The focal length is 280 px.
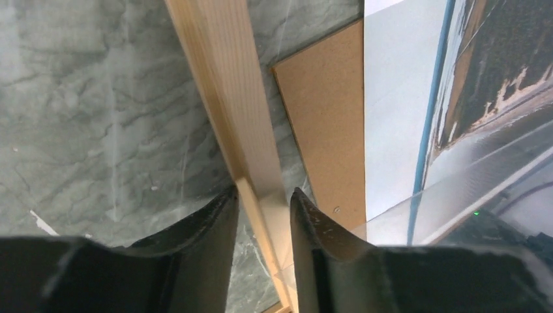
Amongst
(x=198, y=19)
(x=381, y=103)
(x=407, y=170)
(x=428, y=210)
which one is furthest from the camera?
(x=428, y=210)

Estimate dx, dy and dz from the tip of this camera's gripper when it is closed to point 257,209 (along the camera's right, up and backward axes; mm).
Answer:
(-4, -10, -2)

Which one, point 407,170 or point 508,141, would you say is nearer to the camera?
point 407,170

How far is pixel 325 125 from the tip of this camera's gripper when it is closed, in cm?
4.8

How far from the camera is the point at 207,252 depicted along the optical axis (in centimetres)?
8.6

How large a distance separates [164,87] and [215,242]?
0.197 feet

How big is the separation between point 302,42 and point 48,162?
0.109 m

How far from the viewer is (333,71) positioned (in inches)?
5.29

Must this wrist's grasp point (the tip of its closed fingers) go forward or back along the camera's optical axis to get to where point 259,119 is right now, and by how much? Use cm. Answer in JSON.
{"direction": "back", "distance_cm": 2.9}

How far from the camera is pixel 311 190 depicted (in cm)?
18.0

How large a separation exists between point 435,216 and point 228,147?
27.8 cm

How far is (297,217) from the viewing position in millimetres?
116

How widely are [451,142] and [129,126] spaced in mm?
237

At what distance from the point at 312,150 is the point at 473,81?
0.447ft

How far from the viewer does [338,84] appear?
0.461ft

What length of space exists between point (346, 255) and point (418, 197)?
224 millimetres

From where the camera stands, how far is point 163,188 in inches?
5.15

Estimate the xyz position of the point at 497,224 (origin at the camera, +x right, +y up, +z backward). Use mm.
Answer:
(279, -83, -350)

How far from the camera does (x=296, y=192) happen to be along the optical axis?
133mm

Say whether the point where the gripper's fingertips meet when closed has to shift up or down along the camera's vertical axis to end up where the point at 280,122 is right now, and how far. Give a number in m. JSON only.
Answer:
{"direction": "up", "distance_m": 0.035}

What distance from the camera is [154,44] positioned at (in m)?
0.096

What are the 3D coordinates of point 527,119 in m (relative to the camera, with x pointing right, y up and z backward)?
(0.258, 0.040, -0.285)

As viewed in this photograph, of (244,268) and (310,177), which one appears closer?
(310,177)

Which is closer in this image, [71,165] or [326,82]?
[71,165]

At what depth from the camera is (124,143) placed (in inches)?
4.32

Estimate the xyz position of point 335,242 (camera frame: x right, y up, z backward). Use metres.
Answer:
(0.016, -0.023, -0.077)

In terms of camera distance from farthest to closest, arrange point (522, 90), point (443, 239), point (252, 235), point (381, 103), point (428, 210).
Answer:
point (443, 239) > point (428, 210) > point (522, 90) > point (252, 235) > point (381, 103)
